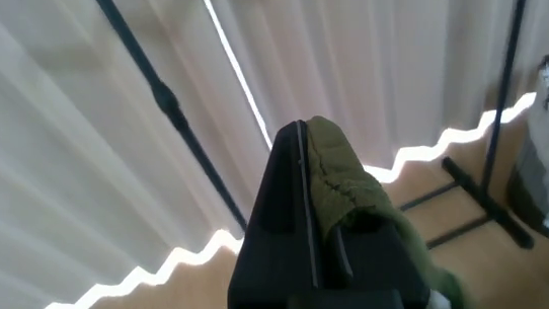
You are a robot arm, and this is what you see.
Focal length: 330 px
greater camera distance (the point at x=132, y=111, the point at x=446, y=78): The point at x=446, y=78
the point at x=136, y=165 z distance from camera: 0.97 m
depth to the point at x=105, y=147: 0.90 m
distance camera to the point at x=50, y=263: 1.13 m
the point at x=405, y=165 → the point at x=181, y=252 length: 0.92 m
measured depth of the point at x=181, y=252: 1.26 m
